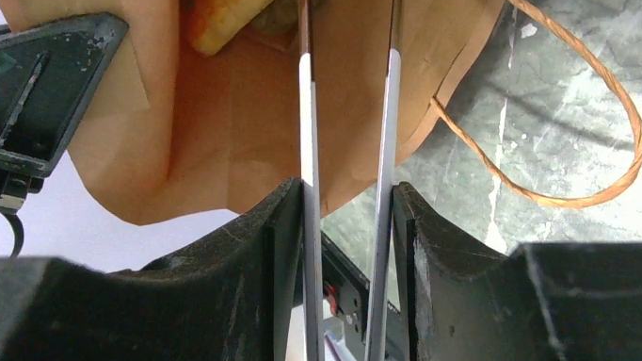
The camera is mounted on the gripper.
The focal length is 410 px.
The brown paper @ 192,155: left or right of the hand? left
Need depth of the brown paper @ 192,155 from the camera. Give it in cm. 27.2 centimeters
